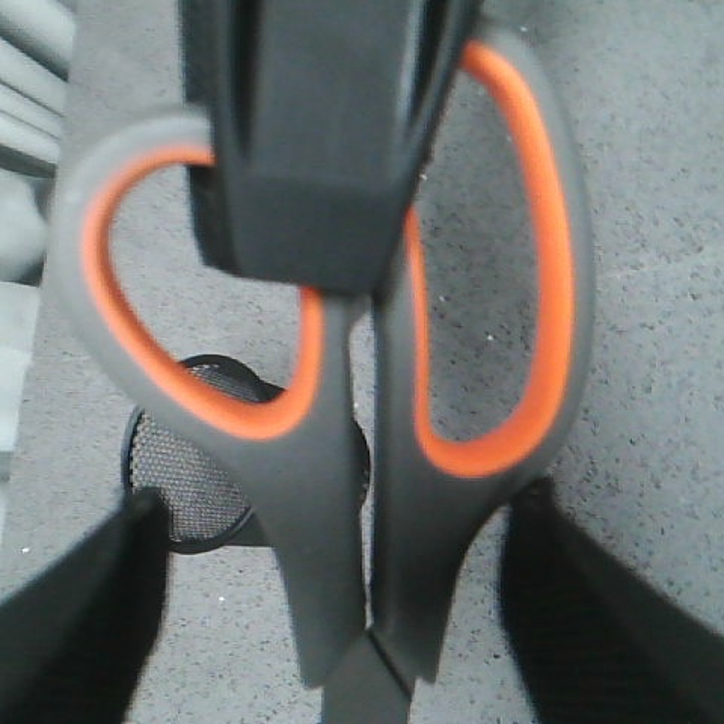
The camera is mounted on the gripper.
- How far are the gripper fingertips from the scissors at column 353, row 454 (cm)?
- Roughly 1.4 centimeters.
